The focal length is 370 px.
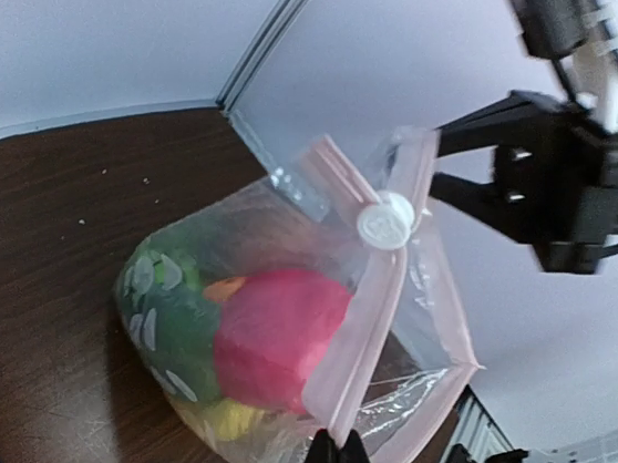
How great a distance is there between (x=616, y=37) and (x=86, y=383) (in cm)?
44.0

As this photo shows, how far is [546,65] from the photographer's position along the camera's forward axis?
0.393 metres

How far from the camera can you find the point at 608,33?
103 mm

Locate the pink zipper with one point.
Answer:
(351, 340)

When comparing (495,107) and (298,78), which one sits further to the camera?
(298,78)

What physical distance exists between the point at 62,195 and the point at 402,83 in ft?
1.579

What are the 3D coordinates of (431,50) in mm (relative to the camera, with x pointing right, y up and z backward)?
(171, 263, -473)

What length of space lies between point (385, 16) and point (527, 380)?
63.2cm

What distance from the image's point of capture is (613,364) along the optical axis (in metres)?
0.425

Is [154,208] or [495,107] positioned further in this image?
[154,208]

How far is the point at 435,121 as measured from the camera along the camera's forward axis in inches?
19.73

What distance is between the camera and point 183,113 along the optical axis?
0.588 m

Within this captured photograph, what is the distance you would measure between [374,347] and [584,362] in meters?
0.575

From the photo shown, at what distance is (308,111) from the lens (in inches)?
23.98

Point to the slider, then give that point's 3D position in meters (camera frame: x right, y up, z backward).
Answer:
[388, 222], at (0.027, 0.003, -0.126)

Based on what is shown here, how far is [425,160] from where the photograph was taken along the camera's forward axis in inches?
6.02

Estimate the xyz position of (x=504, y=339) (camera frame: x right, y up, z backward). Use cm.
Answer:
(31.5, -17.2, -52.5)

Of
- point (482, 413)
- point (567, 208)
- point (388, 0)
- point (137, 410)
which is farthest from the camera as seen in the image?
point (482, 413)

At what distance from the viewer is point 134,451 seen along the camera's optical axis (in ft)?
0.899
